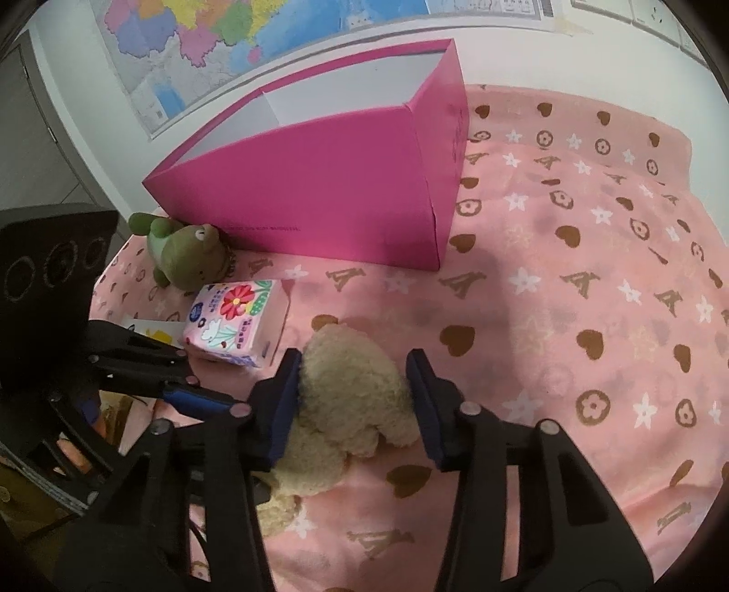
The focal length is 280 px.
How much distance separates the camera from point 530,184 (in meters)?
0.191

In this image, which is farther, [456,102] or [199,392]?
[456,102]

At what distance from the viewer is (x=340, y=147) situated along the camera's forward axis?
0.392 feet

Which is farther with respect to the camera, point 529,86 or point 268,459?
point 529,86

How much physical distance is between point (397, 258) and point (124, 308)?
33.9 cm

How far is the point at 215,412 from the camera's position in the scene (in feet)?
0.390

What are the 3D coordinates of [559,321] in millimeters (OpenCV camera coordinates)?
(112, 20, 122)

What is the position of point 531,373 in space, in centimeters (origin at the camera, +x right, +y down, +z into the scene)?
(8.7, 4.3, 11.3)

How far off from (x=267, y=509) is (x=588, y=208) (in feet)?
0.930

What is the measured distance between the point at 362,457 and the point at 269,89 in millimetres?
450

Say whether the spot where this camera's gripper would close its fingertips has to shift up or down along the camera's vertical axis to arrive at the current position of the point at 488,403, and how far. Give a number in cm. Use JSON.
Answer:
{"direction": "down", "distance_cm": 1.9}

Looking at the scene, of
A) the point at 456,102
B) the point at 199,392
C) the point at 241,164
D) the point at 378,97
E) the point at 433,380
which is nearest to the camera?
the point at 433,380

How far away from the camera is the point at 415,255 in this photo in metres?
0.166

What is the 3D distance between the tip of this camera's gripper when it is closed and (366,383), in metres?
0.032

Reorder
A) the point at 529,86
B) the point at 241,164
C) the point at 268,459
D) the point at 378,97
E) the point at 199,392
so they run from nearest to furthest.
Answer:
1. the point at 268,459
2. the point at 199,392
3. the point at 241,164
4. the point at 529,86
5. the point at 378,97

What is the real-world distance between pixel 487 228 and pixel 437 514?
0.176 metres

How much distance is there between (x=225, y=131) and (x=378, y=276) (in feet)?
0.992

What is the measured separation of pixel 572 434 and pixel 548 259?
0.349 ft

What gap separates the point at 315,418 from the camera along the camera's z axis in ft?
0.318

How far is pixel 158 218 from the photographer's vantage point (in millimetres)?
221

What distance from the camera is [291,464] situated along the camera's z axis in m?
0.093

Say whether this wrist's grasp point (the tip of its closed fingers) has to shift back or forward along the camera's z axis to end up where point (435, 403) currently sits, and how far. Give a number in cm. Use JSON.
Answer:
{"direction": "back", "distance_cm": 4.9}

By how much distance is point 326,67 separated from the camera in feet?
0.919

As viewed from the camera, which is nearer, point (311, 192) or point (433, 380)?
point (433, 380)

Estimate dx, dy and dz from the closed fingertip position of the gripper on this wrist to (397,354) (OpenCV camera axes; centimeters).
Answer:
(2.2, 0.0, 1.5)

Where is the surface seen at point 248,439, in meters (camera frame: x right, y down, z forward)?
(-0.030, 0.044, 0.068)

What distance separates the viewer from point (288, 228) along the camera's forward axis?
0.194m
